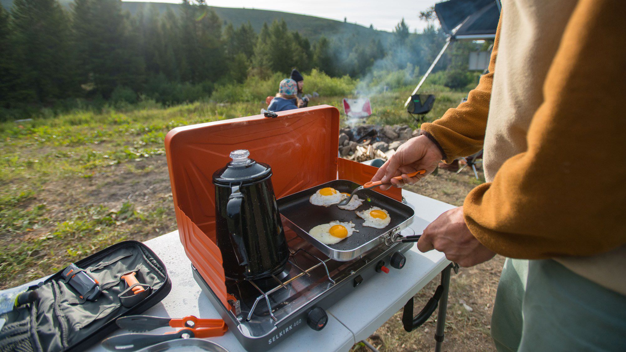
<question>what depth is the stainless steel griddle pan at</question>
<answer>0.731 m</answer>
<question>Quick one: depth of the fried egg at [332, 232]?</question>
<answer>0.658 m</answer>
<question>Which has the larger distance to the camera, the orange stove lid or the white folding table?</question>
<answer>the orange stove lid</answer>
